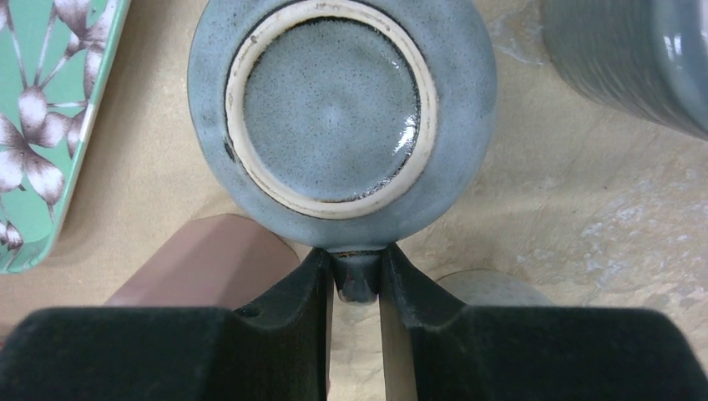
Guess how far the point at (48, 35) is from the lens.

164 mm

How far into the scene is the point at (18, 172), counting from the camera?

191 mm

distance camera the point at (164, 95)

176 mm

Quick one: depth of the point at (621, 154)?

173 mm

